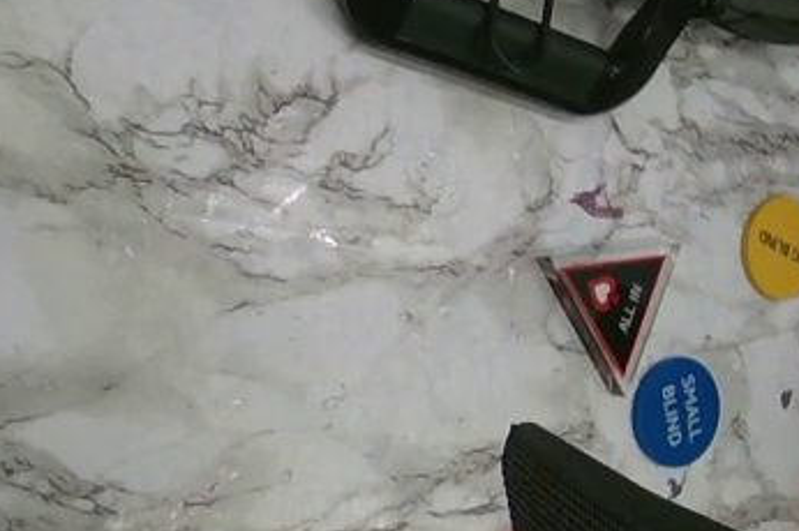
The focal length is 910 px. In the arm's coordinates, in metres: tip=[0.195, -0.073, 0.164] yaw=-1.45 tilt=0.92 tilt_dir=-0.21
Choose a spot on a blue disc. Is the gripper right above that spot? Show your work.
Blue disc: at (677, 398)
Spot straight below the gripper: (65, 376)
Offset right in the image ≈ 0.266 m
Offset up in the image ≈ -0.017 m
Image right, in the arm's axes = (cos(yaw), sin(yaw)) = (cos(-1.45), sin(-1.45)) = (0.121, -0.993)
Image up, in the arm's axes = (-sin(yaw), cos(yaw)) = (0.993, 0.121)
Move = offset right × image right + offset up × image up = 0.266 × (0.121, -0.993) + (-0.017) × (0.993, 0.121) = (0.015, -0.266) m
Goal = tip + move = (0.195, -0.073) + (0.015, -0.266) = (0.210, -0.339) m
Distance to move = √(0.015² + (-0.266)²) = 0.266 m
Lined up (within 0.02 m)? 0.266 ≥ 0.02, so no
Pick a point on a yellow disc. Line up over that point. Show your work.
Yellow disc: at (781, 241)
Spot straight below the gripper: (65, 376)
Offset right in the image ≈ 0.329 m
Offset up in the image ≈ 0.054 m
Image right, in the arm's axes = (cos(yaw), sin(yaw)) = (cos(-1.45), sin(-1.45)) = (0.121, -0.993)
Image up, in the arm's axes = (-sin(yaw), cos(yaw)) = (0.993, 0.121)
Move = offset right × image right + offset up × image up = 0.329 × (0.121, -0.993) + 0.054 × (0.993, 0.121) = (0.093, -0.320) m
Goal = tip + move = (0.195, -0.073) + (0.093, -0.320) = (0.288, -0.393) m
Distance to move = √(0.093² + (-0.320)²) = 0.333 m
Lined up to begin with (within 0.02 m)? 0.333 ≥ 0.02, so no
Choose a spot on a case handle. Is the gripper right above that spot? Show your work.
Case handle: at (400, 10)
Spot straight below the gripper: (65, 376)
Offset right in the image ≈ 0.111 m
Offset up in the image ≈ 0.126 m
Image right, in the arm's axes = (cos(yaw), sin(yaw)) = (cos(-1.45), sin(-1.45)) = (0.121, -0.993)
Image up, in the arm's axes = (-sin(yaw), cos(yaw)) = (0.993, 0.121)
Move = offset right × image right + offset up × image up = 0.111 × (0.121, -0.993) + 0.126 × (0.993, 0.121) = (0.139, -0.095) m
Goal = tip + move = (0.195, -0.073) + (0.139, -0.095) = (0.334, -0.168) m
Distance to move = √(0.139² + (-0.095)²) = 0.168 m
Lined up (within 0.02 m)? 0.168 ≥ 0.02, so no
